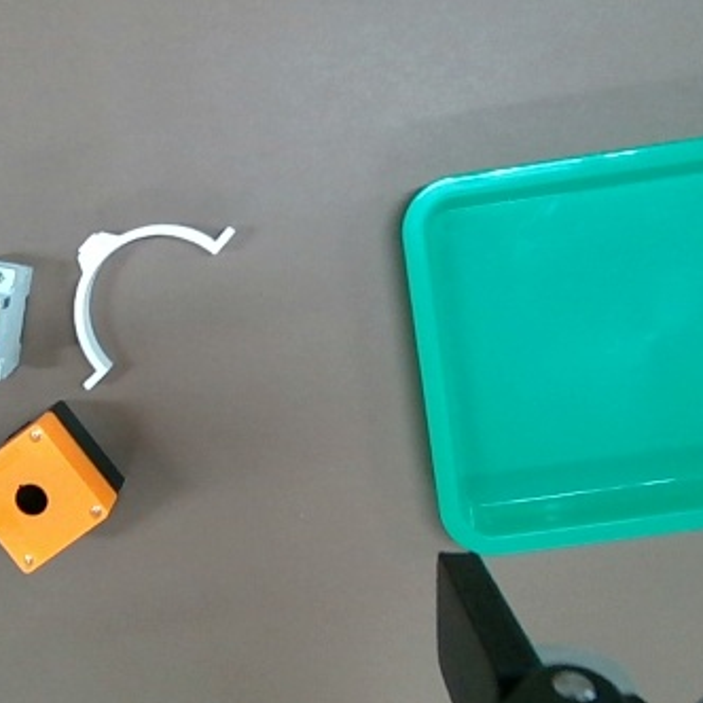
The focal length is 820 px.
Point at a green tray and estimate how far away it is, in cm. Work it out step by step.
Location: (672, 333)
Opposite edges: (650, 146), (702, 526)
Span in pixels = √((702 − 650)² + (526 − 146)²) = 384 px
Actual span ≈ 26.4 cm
Depth = focal length × actual span / span in pixels = 820 × 26.4 / 384 = 56.4 cm
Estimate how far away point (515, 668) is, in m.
0.11
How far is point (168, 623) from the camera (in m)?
0.61
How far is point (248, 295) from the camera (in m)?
0.58
